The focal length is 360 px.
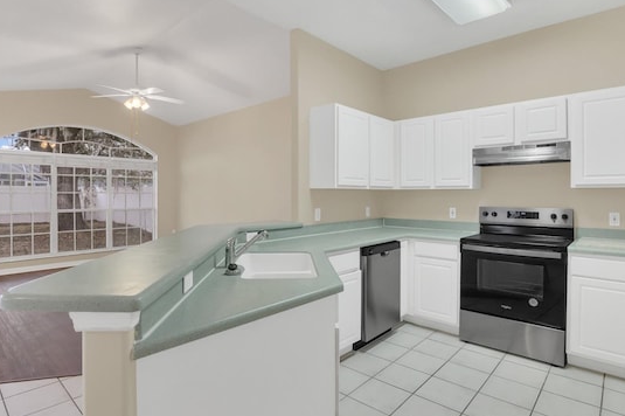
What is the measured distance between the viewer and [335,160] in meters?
3.28

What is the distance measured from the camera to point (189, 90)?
636cm

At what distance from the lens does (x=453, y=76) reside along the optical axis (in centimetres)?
398

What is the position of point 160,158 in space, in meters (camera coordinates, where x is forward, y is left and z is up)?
(8.20, 3.47, 1.13)

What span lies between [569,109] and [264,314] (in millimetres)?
3039

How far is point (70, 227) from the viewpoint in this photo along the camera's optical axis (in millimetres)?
7070

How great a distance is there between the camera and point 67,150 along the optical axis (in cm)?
694

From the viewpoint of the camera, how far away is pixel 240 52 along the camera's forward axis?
4.69 metres

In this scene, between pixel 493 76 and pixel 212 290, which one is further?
pixel 493 76

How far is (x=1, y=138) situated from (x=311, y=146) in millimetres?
6017

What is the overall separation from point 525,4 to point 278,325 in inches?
130

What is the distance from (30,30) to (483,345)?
572cm

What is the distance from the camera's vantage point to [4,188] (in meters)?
6.25

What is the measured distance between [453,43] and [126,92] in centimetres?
419

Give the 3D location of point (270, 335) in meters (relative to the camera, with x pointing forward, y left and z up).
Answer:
(1.26, 0.15, -0.44)

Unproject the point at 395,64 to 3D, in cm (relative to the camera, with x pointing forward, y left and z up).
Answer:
(435, -98, 170)

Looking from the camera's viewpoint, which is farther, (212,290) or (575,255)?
(575,255)

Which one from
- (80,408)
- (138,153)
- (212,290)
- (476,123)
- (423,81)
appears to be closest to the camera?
(212,290)

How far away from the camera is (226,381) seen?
1.11m

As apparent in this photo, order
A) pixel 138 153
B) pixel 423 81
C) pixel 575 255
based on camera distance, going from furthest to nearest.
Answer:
pixel 138 153, pixel 423 81, pixel 575 255

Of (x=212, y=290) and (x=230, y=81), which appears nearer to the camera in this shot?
(x=212, y=290)

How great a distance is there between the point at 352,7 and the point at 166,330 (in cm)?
303

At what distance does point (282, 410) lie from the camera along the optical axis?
1297mm
